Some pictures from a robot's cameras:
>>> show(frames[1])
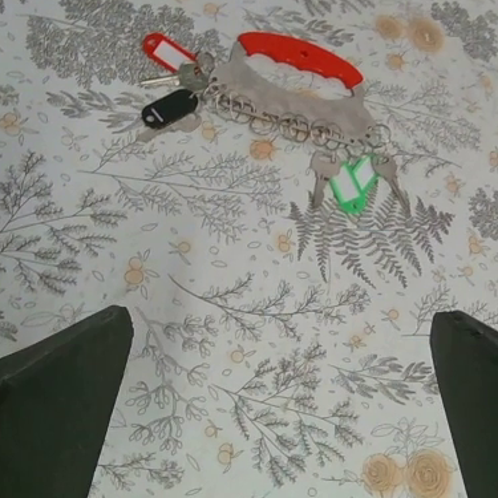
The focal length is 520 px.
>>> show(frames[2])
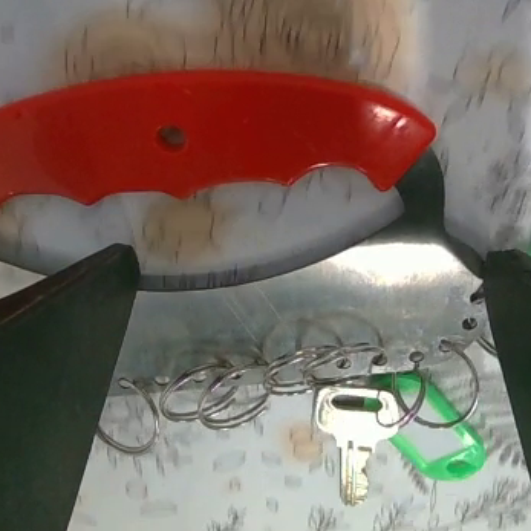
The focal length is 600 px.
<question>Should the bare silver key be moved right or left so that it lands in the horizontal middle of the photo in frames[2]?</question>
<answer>left</answer>
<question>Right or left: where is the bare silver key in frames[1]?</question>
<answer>right</answer>
